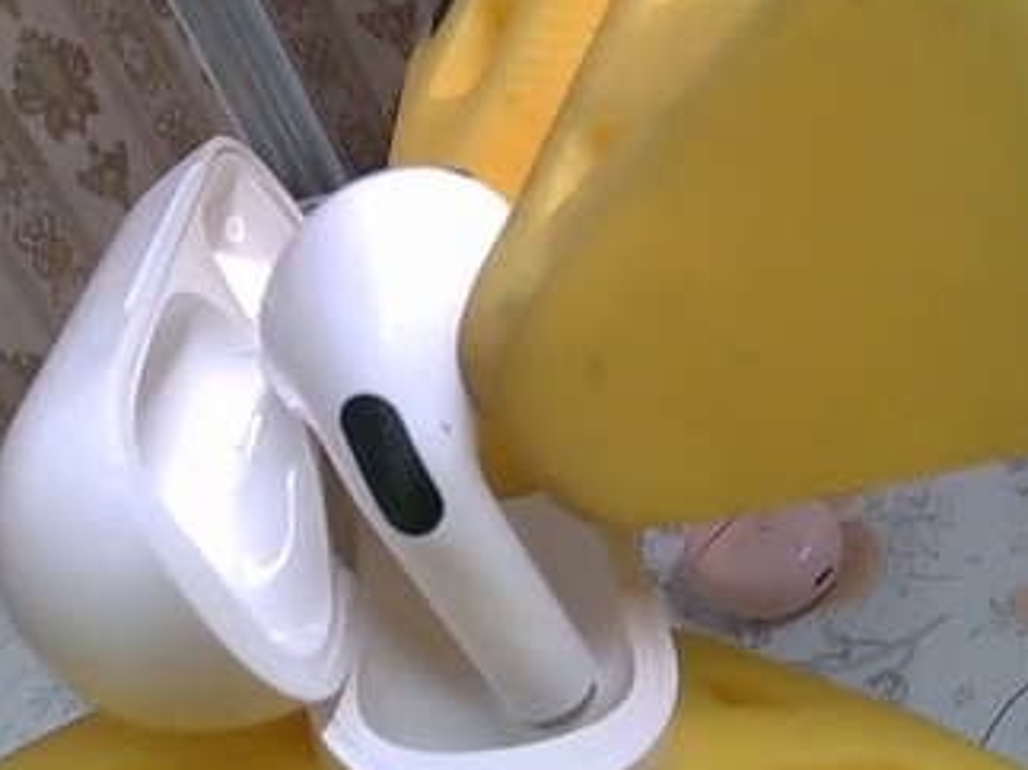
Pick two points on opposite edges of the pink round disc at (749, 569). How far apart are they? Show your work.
Actual size ≈ 5.0 cm
Opposite edges: (683, 582), (843, 553)
Apparent size = √((843 - 683)² + (582 - 553)²) = 163 px
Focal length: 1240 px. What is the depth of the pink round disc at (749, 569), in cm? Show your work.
Distance from the camera = focal length × actual size / apparent size = 1240 × 5.0 / 163 = 38.0 cm
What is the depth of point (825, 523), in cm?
38.3
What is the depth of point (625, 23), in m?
0.067
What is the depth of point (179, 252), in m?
0.083
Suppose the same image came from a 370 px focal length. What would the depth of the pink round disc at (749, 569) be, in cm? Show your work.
Distance from the camera = focal length × actual size / apparent size = 370 × 5.0 / 163 = 11.3 cm
